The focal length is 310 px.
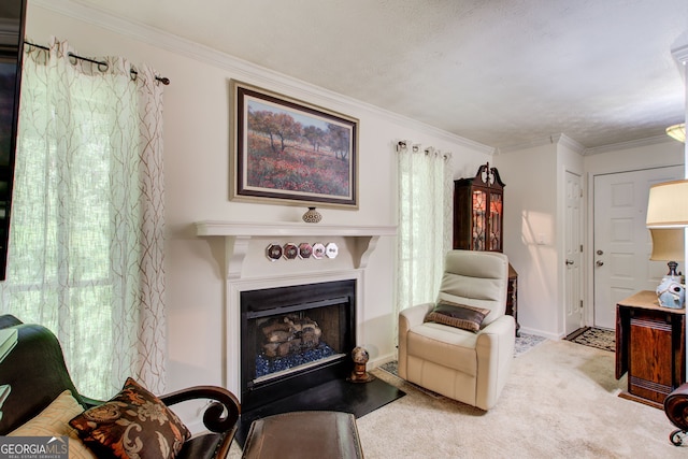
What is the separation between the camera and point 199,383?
6.56 feet

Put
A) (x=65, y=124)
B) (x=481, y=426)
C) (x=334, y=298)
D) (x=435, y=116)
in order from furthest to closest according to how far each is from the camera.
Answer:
(x=435, y=116) → (x=334, y=298) → (x=481, y=426) → (x=65, y=124)

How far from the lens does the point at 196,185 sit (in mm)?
2000

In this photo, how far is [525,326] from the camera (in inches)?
159

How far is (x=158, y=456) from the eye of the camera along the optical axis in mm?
1062

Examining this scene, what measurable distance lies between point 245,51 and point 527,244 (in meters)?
3.84

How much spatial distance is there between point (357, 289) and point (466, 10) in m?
2.11

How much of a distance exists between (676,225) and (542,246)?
2.19 m

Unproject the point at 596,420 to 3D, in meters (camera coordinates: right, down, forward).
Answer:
(1.71, 1.29, 2.13)

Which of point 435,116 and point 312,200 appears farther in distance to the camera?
point 435,116

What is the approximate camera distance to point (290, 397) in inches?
94.1

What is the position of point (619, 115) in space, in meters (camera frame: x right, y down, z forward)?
(2.67, -1.10, 3.05)

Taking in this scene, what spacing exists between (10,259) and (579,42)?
10.6 ft

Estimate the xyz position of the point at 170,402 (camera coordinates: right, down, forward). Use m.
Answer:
(-0.73, 0.73, 1.33)

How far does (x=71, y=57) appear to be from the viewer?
1.59m

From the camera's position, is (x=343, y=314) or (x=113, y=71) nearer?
(x=113, y=71)

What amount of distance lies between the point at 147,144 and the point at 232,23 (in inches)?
32.5

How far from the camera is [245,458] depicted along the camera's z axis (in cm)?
123

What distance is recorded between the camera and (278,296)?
2.34 meters

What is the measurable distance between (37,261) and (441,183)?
10.8 feet

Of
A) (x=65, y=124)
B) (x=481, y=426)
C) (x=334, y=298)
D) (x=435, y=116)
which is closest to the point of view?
(x=65, y=124)

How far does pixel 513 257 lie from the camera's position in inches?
165

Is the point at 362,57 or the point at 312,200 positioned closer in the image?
the point at 362,57
